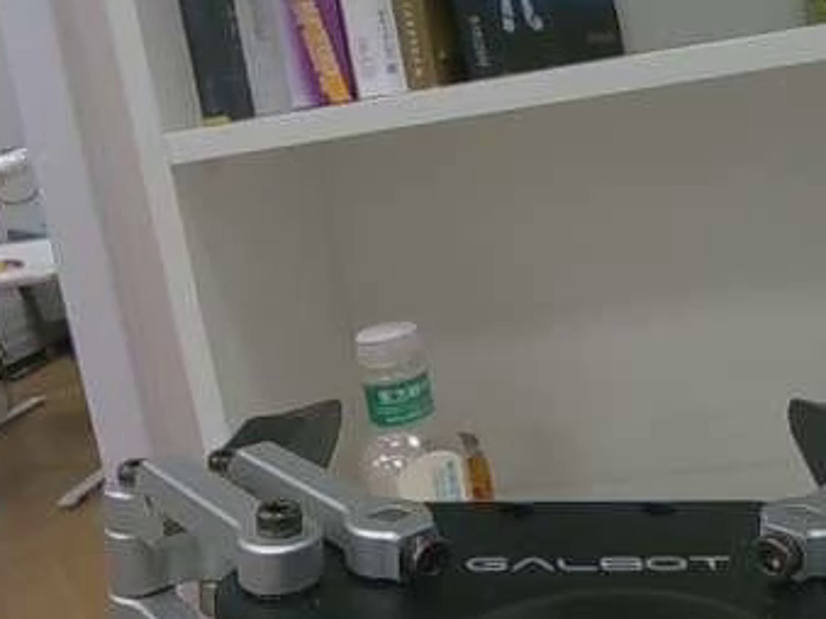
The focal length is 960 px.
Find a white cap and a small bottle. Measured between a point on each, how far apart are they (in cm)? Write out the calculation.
White cap: at (386, 344), depth: about 58.8 cm
Small bottle: at (420, 464), depth: about 58.4 cm
Gap across the image: about 7.5 cm
Depth gap = 58.8 - 58.4 = 0.4 cm
Distance = sqrt(gap across the image^2 + depth gap^2) = sqrt(7.5^2 + 0.4^2) = 7.5 cm
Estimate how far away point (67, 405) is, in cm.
401.5
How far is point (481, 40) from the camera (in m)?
0.57
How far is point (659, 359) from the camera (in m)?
0.78
